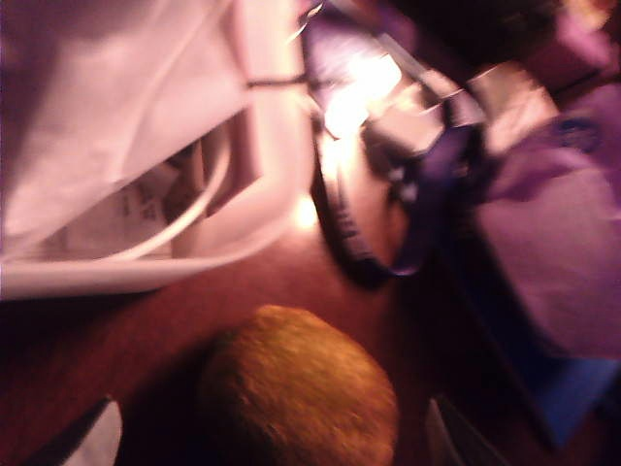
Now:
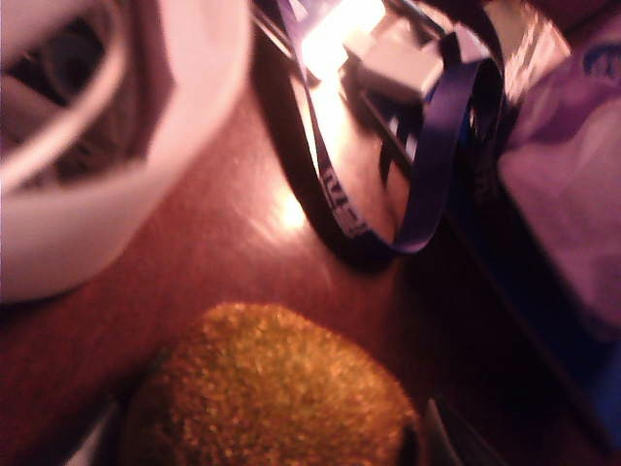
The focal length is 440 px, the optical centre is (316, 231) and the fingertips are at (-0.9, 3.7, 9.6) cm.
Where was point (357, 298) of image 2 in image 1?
[360, 307]
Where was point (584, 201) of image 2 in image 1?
[541, 248]
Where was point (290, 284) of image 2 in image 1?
[310, 293]
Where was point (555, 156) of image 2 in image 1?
[522, 211]
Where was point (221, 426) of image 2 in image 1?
[270, 381]
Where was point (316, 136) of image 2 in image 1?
[339, 182]
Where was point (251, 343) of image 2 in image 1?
[289, 333]
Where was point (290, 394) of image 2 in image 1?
[313, 368]
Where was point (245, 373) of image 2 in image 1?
[286, 352]
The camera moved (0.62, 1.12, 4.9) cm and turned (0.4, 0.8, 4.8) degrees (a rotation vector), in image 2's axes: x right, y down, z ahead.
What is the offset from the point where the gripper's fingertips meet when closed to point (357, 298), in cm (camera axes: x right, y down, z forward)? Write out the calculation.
Match in image 1: (360, 307)
Lens distortion: small
Corrected for the turn = (360, 307) rotated by (-0.4, -0.8, -4.8) degrees = (360, 306)
Shift in y = 306 - 298 = 8 px, too small to triangulate
Depth by eye ≈ 16.2 cm
Right of the camera = (x - centre x) * depth / focal length = (357 - 316) * 16.2 / 440 = 1.5 cm
Down from the camera = (y - centre y) * depth / focal length = (298 - 231) * 16.2 / 440 = 2.5 cm
From the fingertips = (right, down, depth) - fingertips = (1.5, 2.5, 16.2) - (-0.9, 3.7, 9.6) = (2.4, -1.2, 6.6) cm
Between the fingers? no
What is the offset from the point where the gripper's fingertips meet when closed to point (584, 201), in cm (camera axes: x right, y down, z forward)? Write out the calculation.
Match in image 1: (541, 248)
Lens distortion: small
Corrected for the turn = (541, 248) rotated by (-0.4, -0.8, -4.8) degrees = (534, 232)
Shift in x = 534 - 584 = -50 px
Pixels from centre = 534 - 316 = 218 px
Depth = (focal length * move right - pixels from centre * move ahead) / shift = (440 * 0.62 - 218 * 4.9) / (-50) = (272.8 - 1068.2) / (-50) = -795.4 / (-50) = 15.9 cm
Right of the camera = (x - centre x) * depth / focal length = (584 - 316) * 15.9 / 440 = 9.7 cm
Down from the camera = (y - centre y) * depth / focal length = (201 - 231) * 15.9 / 440 = -1.1 cm
From the fingertips = (right, down, depth) - fingertips = (9.7, -1.1, 15.9) - (-0.9, 3.7, 9.6) = (10.6, -4.8, 6.3) cm
Between the fingers? no
